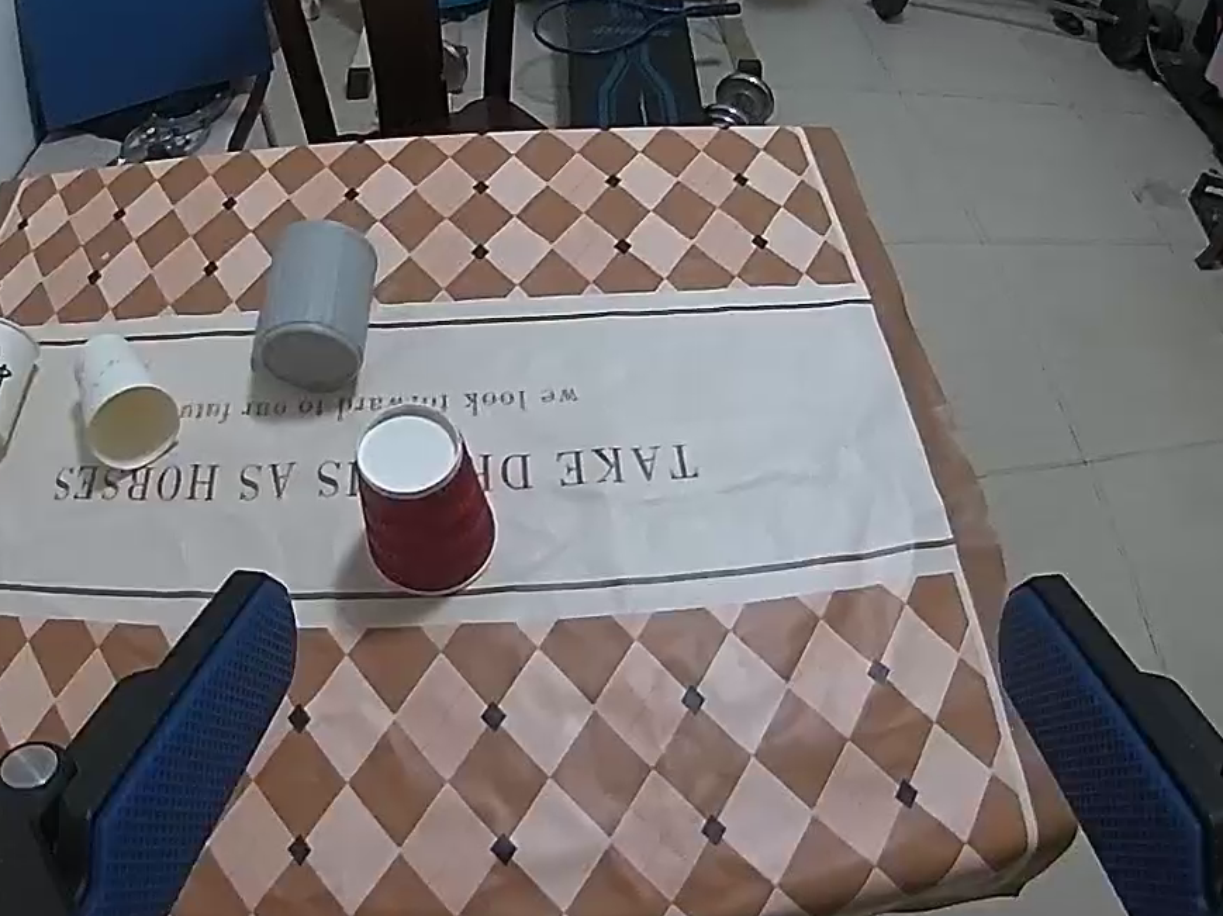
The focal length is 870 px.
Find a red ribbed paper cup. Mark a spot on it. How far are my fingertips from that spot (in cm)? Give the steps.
Where the fingertips would meet: at (651, 575), depth: about 12.9 cm
Red ribbed paper cup: at (428, 525), depth: about 47.6 cm
Ahead = object depth - fingertip depth = 47.6 - 12.9 = 34.7 cm
Right of the fingertips: about -12.4 cm
Down from the fingertips: about 7.1 cm
Distance = sqrt(ahead^2 + right^2 + down^2) = sqrt(34.7^2 + (-12.4)^2 + 7.1^2) = 37.5 cm
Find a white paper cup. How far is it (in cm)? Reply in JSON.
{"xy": [131, 418], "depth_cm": 54.2}
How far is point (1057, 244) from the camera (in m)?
1.90
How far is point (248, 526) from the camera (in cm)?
54.0
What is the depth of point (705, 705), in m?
0.49
